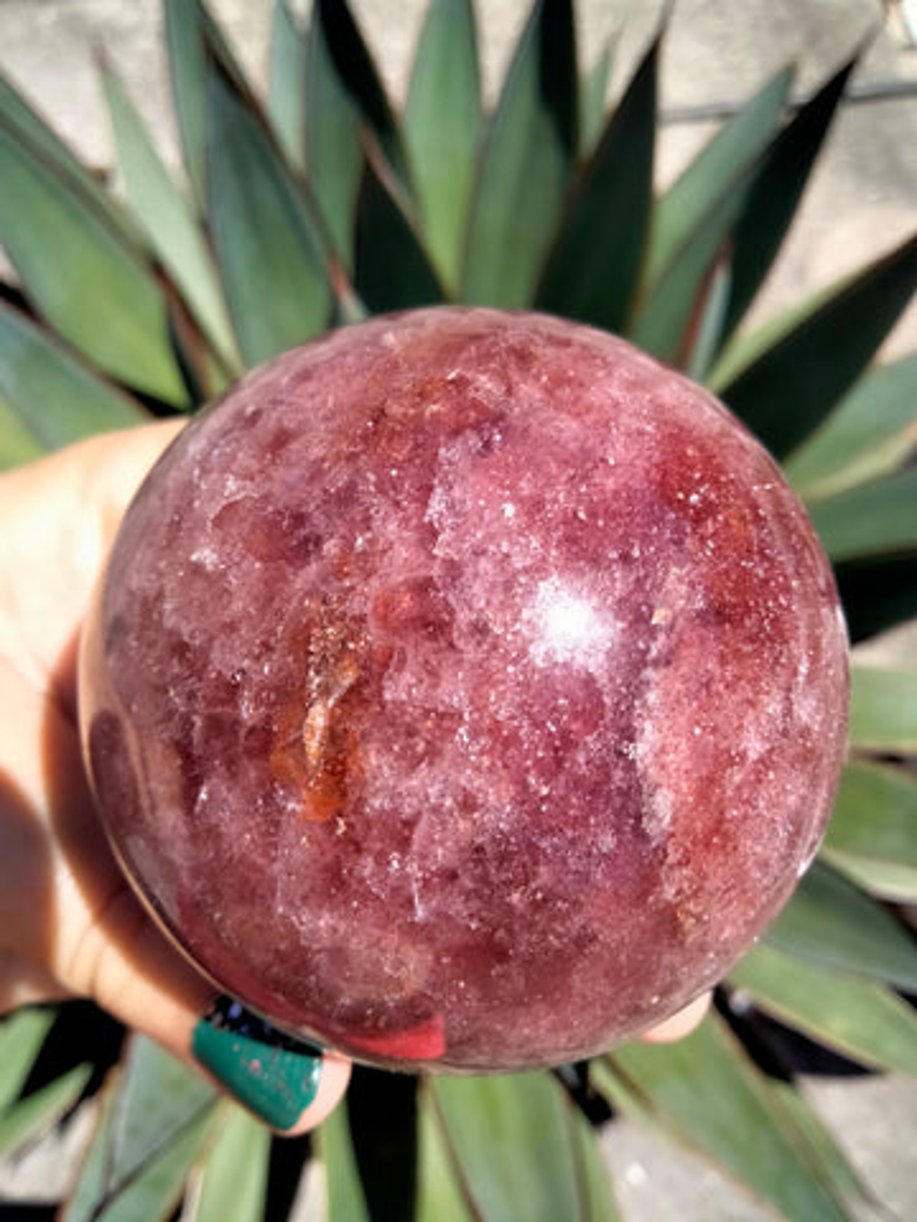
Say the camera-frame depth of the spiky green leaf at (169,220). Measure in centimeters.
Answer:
about 38.7 cm
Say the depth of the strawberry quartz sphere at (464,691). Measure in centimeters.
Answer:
about 20.6 cm
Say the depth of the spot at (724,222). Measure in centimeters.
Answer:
about 36.1 cm
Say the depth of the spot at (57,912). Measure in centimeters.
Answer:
about 30.7 cm
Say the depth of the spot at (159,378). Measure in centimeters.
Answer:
about 38.1 cm
